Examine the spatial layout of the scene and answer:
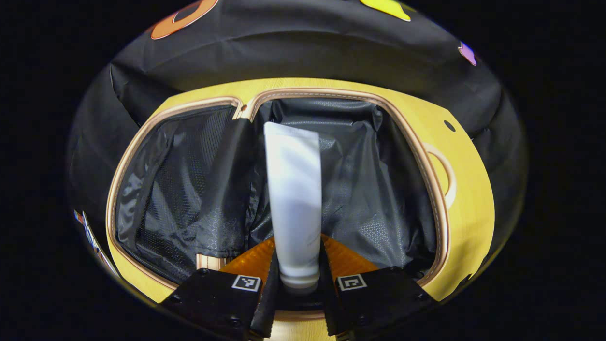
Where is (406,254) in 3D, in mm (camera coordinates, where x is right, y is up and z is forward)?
(127, -116, 131)

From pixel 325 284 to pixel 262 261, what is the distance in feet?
0.16

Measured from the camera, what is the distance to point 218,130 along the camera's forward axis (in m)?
0.19

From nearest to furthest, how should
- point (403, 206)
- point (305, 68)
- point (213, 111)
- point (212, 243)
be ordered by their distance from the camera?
point (212, 243)
point (403, 206)
point (213, 111)
point (305, 68)

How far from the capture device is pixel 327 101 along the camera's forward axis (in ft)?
0.73

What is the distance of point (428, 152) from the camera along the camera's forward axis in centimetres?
25.2

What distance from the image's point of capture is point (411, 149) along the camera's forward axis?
0.496ft

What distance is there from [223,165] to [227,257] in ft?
0.32

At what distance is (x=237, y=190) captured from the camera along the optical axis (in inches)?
5.65

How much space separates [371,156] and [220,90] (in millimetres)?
431

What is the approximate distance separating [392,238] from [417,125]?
315 mm

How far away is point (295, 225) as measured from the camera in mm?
85

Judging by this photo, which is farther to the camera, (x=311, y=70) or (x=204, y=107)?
(x=311, y=70)

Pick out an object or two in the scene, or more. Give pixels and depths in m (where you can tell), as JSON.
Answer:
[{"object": "white tube", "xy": [293, 199]}, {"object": "suitcase", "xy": [425, 155], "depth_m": 0.133}, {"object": "tan carry handle", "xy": [448, 170]}, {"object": "wooden table", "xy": [469, 209]}]

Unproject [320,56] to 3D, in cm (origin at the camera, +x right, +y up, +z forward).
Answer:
(4.6, 33.3, 29.4)

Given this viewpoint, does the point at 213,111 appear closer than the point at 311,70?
Yes

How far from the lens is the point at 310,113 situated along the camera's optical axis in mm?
243

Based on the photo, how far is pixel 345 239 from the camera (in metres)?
0.17
